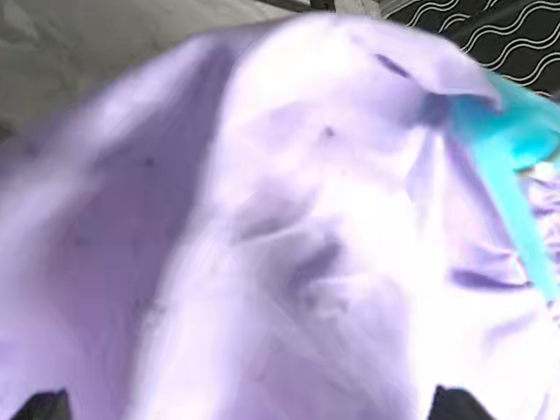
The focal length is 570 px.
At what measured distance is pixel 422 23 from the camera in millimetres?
977

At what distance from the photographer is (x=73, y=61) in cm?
44.6

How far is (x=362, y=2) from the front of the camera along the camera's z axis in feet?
3.009

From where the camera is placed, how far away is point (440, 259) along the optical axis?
18.6 cm

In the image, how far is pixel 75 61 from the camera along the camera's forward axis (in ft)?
1.469

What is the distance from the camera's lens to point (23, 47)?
414mm

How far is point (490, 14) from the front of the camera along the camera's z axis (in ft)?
2.931

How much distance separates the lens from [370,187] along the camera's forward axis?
0.173 meters
